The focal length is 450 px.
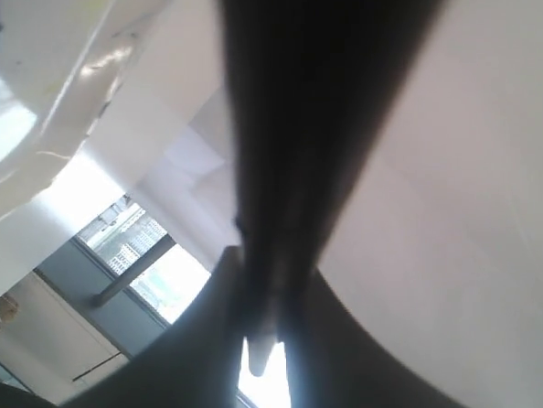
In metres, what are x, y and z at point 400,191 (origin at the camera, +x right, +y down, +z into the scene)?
(0.150, -0.015, 0.523)

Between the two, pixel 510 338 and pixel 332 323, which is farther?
pixel 510 338

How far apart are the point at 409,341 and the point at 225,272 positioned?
0.60m

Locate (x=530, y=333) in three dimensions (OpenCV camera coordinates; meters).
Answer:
(0.302, 0.150, 0.542)

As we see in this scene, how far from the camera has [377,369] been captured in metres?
0.07

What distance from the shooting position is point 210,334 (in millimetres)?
78

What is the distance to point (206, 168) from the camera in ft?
2.09

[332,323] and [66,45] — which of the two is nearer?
[332,323]

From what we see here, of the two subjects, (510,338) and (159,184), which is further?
(159,184)

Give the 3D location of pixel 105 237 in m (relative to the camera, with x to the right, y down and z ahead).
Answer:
(-0.738, 0.147, 2.023)

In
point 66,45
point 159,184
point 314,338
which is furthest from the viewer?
point 159,184

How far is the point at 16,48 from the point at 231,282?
94 mm

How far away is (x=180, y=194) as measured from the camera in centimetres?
68.6

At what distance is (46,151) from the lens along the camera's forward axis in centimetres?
21.6

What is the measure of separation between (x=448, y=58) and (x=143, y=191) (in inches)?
19.31

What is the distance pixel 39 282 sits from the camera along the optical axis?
1.85 metres

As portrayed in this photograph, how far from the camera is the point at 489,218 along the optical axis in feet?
1.61

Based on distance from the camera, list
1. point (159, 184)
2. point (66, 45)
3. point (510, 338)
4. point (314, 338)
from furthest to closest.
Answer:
1. point (159, 184)
2. point (510, 338)
3. point (66, 45)
4. point (314, 338)

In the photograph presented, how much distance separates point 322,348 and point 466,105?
42.6 centimetres

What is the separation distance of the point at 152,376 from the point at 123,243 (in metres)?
2.09

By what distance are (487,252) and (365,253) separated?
0.15 m

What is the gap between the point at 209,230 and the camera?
70.1 centimetres

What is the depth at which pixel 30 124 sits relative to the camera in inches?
7.07
